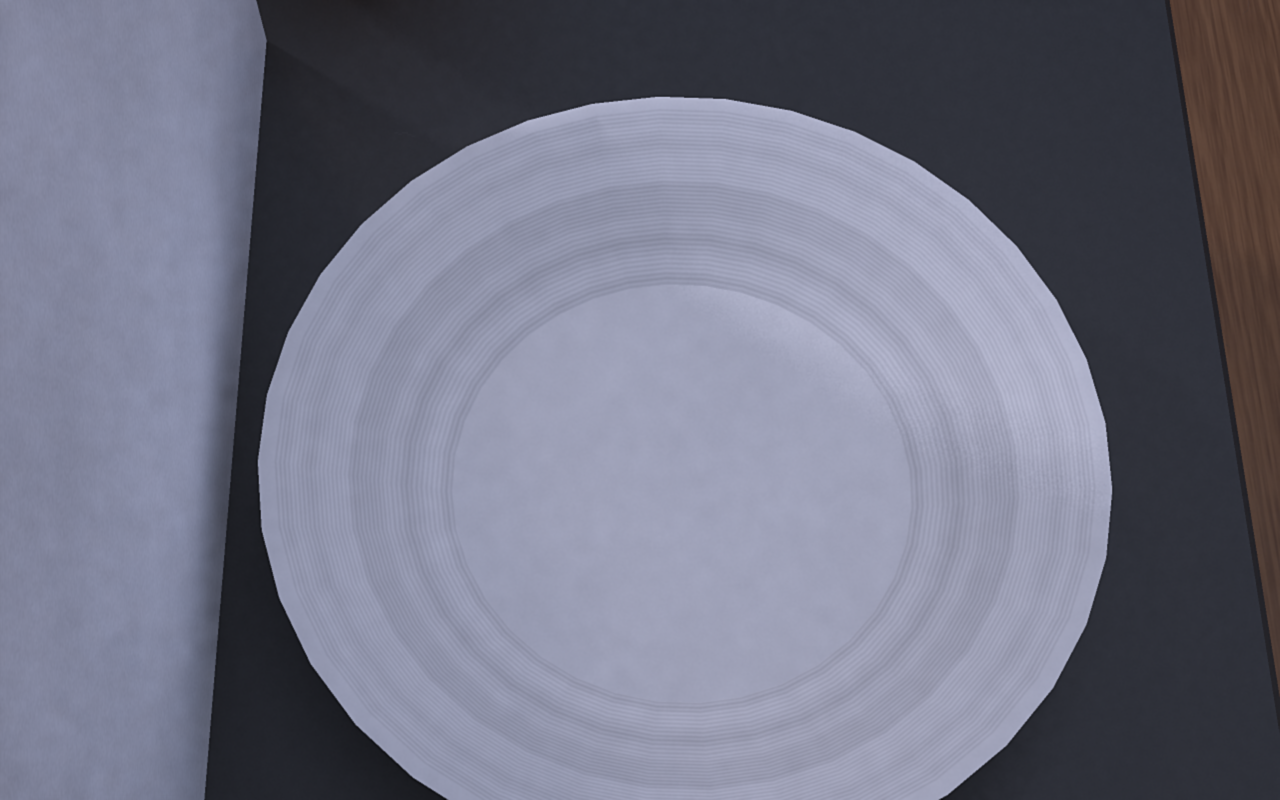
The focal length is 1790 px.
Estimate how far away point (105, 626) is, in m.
0.27
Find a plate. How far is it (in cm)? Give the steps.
Pixel: (684, 467)
Opposite edges: (260, 448), (1107, 448)
Span in the image = 1107 - 260 = 847 px
Physical span ≈ 16.4 cm
Distance = focal length * physical span / span in the image = 1790 * 16.4 / 847 = 34.7 cm
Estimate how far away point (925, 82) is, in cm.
41.5
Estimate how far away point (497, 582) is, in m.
0.35
